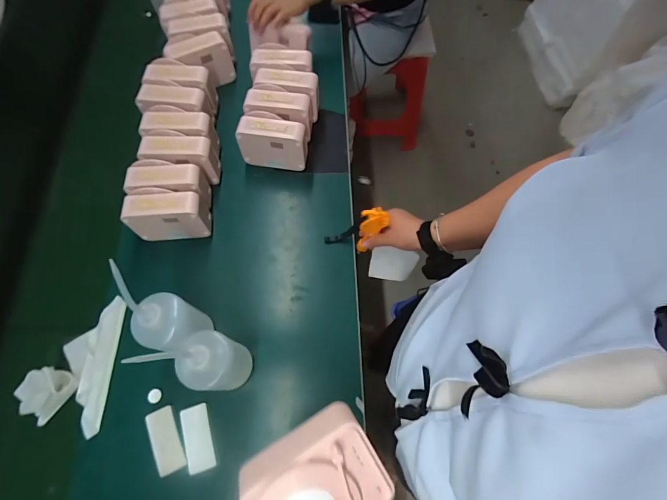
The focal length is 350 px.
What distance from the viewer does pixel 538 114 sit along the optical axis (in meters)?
1.665

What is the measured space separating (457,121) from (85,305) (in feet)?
5.144

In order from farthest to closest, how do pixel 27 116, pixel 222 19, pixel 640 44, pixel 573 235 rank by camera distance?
pixel 27 116 > pixel 640 44 > pixel 222 19 > pixel 573 235

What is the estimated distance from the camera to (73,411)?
1.818 feet

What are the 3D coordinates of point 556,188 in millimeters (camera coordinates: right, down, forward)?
(159, -44, 249)

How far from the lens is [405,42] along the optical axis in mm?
1157

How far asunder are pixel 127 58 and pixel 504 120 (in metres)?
1.685

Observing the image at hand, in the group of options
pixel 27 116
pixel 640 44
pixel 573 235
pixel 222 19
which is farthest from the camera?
pixel 27 116

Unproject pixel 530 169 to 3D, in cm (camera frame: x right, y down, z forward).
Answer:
(25.8, -10.5, 45.8)

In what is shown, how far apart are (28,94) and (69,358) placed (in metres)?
1.403

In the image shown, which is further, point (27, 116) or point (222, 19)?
point (27, 116)

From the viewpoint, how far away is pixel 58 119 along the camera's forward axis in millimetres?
1519

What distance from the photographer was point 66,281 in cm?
63.2

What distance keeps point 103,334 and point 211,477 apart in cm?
29.3

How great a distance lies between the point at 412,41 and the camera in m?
1.152

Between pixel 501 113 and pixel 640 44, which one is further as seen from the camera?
pixel 501 113

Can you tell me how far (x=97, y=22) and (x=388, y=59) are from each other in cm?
114.6

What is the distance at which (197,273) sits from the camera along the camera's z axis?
666 mm

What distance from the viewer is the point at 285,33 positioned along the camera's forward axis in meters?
0.722

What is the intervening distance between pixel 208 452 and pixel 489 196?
55.7cm

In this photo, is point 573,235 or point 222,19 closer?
point 573,235

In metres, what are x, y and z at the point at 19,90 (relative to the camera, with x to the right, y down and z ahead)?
(-1.246, -0.632, 1.384)

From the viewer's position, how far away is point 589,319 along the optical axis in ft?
0.616
